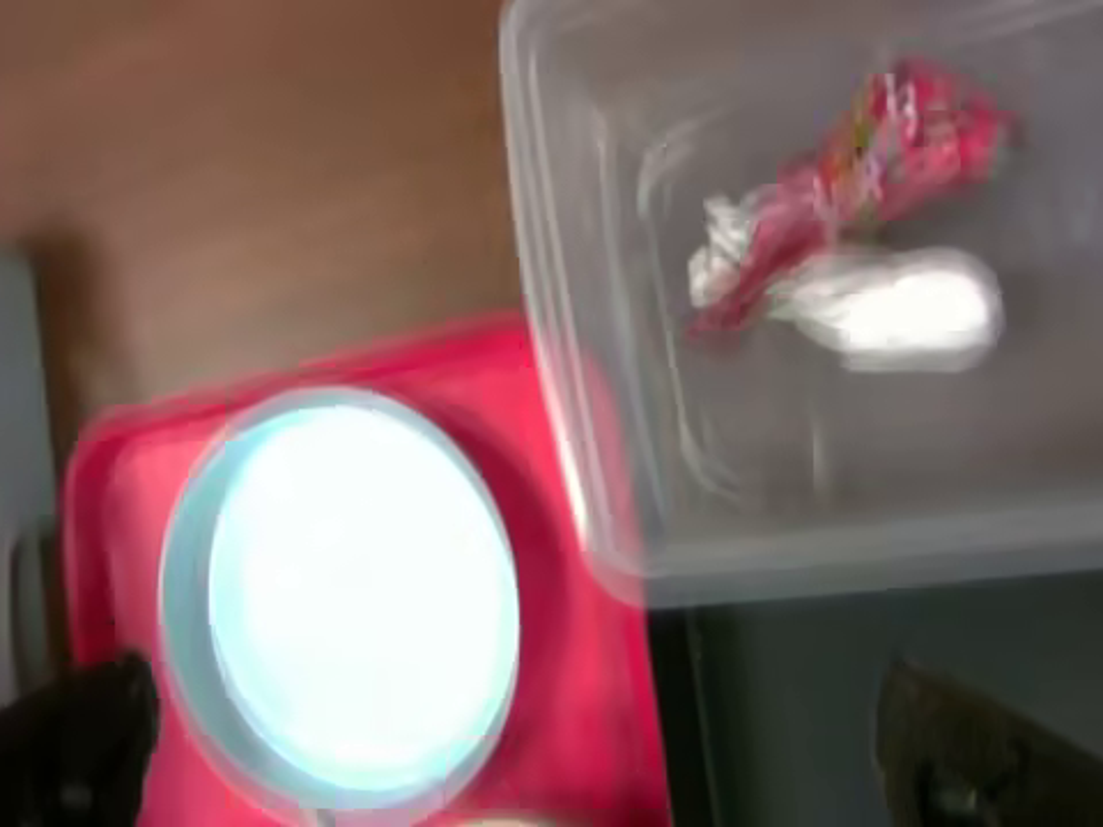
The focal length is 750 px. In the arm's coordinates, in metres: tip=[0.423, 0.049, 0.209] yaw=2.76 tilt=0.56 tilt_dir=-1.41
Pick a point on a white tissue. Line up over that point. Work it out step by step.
White tissue: at (904, 308)
Where the gripper would land: (642, 558)
Error right in the picture ≈ 0.076 m
Error up in the picture ≈ 0.075 m
Picture right, in the arm's axes = (cos(yaw), sin(yaw)) = (cos(2.76), sin(2.76)) = (-0.928, 0.372)
Picture up, in the arm's axes = (-sin(yaw), cos(yaw)) = (-0.372, -0.928)
Move = error right * picture right + error up * picture up = 0.076 * (-0.928, 0.372) + 0.075 * (-0.372, -0.928) = (-0.098, -0.041) m
Target = tip + move = (0.423, 0.049) + (-0.098, -0.041) = (0.325, 0.008) m
Distance to move = sqrt((-0.098)^2 + (-0.041)^2) = 0.106 m
Already lined up (within 0.02 m)? 0.106 >= 0.02, so no
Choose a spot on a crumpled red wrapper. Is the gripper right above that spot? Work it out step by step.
Crumpled red wrapper: at (865, 143)
Where the gripper would land: (642, 558)
Error right in the picture ≈ 0.068 m
Error up in the picture ≈ 0.137 m
Picture right, in the arm's axes = (cos(yaw), sin(yaw)) = (cos(2.76), sin(2.76)) = (-0.928, 0.372)
Picture up, in the arm's axes = (-sin(yaw), cos(yaw)) = (-0.372, -0.928)
Move = error right * picture right + error up * picture up = 0.068 * (-0.928, 0.372) + 0.137 * (-0.372, -0.928) = (-0.114, -0.102) m
Target = tip + move = (0.423, 0.049) + (-0.114, -0.102) = (0.309, -0.053) m
Distance to move = sqrt((-0.114)^2 + (-0.102)^2) = 0.153 m
Lined up (within 0.02 m)? 0.153 >= 0.02, so no
